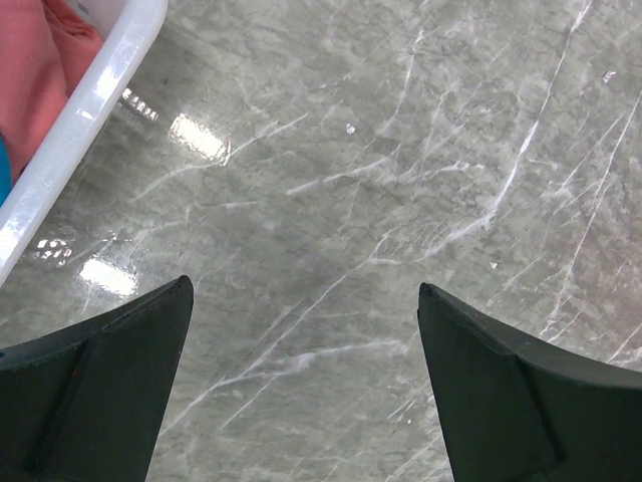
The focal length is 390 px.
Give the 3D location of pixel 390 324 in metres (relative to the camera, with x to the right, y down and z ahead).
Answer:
(0.059, 0.067, 0.326)

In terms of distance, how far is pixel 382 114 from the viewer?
294 mm

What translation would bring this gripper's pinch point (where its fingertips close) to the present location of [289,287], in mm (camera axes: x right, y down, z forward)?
(-17, 15, 146)

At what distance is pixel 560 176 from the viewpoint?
0.352 metres

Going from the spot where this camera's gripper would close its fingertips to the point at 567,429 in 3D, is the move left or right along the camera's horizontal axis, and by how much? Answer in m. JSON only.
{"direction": "right", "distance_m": 0.044}

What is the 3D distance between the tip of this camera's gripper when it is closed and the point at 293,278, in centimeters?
14.6

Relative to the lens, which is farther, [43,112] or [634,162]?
[634,162]

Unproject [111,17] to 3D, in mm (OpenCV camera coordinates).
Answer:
(-106, -115, 197)

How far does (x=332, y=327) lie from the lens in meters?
0.311

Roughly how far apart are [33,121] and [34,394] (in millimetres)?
151

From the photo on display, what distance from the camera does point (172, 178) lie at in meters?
0.258

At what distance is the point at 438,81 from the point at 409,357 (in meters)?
0.227

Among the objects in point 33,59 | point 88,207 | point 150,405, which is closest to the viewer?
point 150,405

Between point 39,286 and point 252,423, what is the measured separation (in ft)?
0.584

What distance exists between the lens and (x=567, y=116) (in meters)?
0.344

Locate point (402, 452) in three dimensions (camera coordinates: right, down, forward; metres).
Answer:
(0.075, 0.188, 0.352)

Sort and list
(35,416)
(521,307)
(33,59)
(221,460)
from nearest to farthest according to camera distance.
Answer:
(35,416)
(33,59)
(221,460)
(521,307)

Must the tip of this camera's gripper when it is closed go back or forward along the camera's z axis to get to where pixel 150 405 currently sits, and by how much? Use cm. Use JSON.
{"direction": "back", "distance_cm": 3.5}

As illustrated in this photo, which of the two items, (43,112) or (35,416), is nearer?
(35,416)

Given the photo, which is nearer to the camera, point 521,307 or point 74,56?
point 74,56

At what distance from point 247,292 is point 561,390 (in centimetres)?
24.3

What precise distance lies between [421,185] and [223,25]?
0.182 meters

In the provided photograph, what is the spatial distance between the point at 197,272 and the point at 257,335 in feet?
0.215

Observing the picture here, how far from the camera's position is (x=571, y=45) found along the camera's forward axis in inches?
13.09

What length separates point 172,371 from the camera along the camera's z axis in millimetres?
132

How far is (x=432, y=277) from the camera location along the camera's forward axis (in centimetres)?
33.0

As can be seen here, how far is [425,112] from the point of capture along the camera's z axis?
0.304 meters
